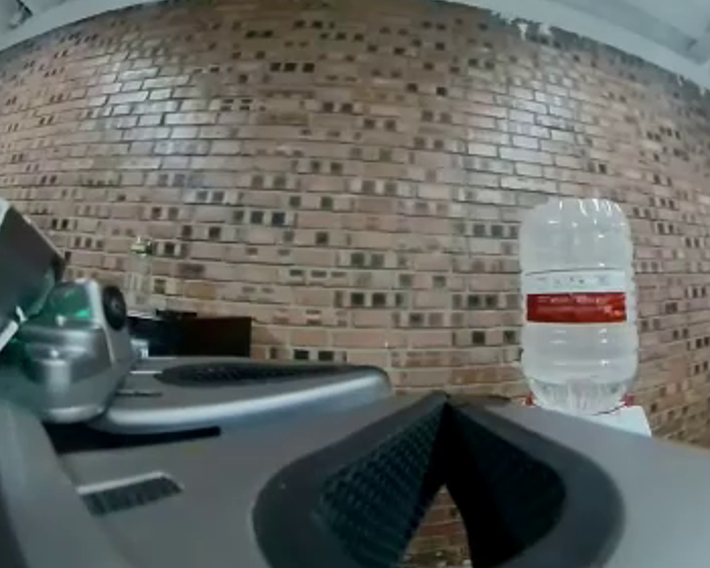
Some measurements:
How far does the bottle seen at 577,307 lie from the point of view of this shot? Answer in mm.
=> Roughly 440 mm.
depth of the spot at pixel 477,270
Answer in mm.
=> Depth: 925 mm.
Is it the case that the spot at pixel 595,297 is closer to the camera than the spot at pixel 356,21?
=> Yep.
